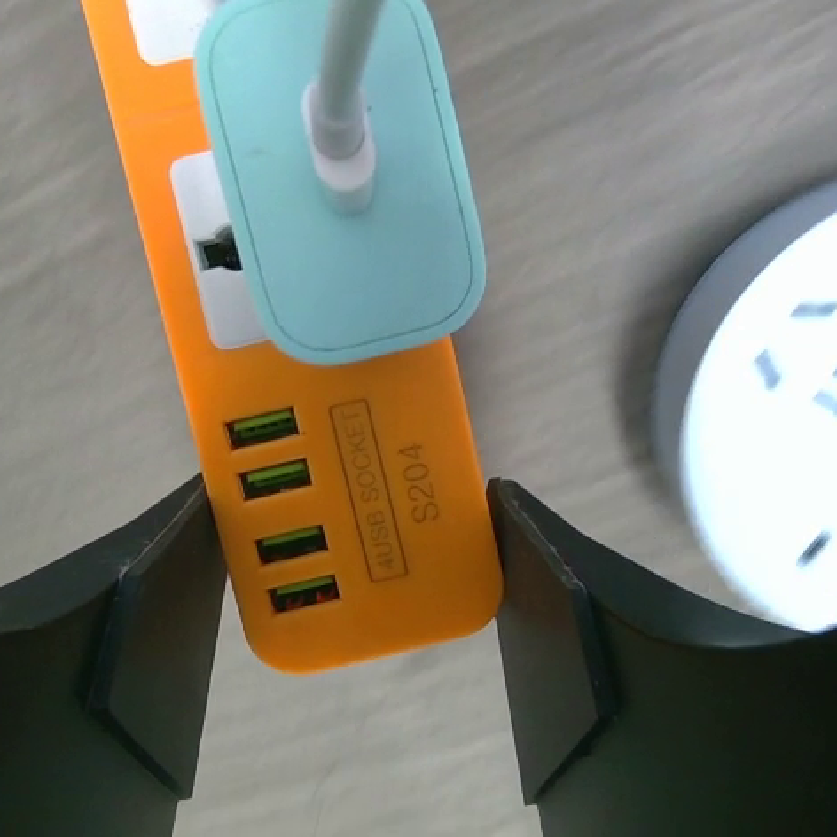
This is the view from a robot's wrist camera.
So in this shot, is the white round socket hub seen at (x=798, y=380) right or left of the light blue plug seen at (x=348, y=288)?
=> right
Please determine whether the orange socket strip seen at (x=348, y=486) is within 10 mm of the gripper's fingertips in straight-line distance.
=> no
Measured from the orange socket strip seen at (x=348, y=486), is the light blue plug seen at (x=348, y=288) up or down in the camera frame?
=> up
